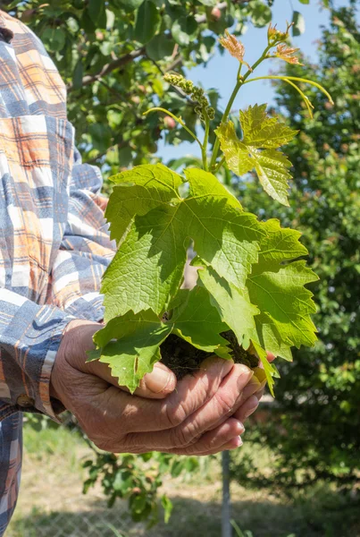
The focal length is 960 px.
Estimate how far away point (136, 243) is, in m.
0.868
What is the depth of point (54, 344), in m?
0.978
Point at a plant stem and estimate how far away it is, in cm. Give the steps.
Pixel: (232, 98)
Opposite edges: (210, 168), (268, 46)
Size in pixels = √((268 − 210)² + (168 − 46)²) = 135 px
Physical size ≈ 12.6 cm
Distance from the camera = focal length × physical size ÷ size in pixels = 960 × 12.6 ÷ 135 = 89.6 cm
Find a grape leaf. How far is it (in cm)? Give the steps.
Pixel: (171, 239)
Opposite edges: (104, 277), (239, 205)
Size in pixels = √((239 − 104)² + (277 − 205)²) = 153 px
Physical size ≈ 13.8 cm
Distance from the camera = focal length × physical size ÷ size in pixels = 960 × 13.8 ÷ 153 = 86.6 cm
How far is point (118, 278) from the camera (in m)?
0.859
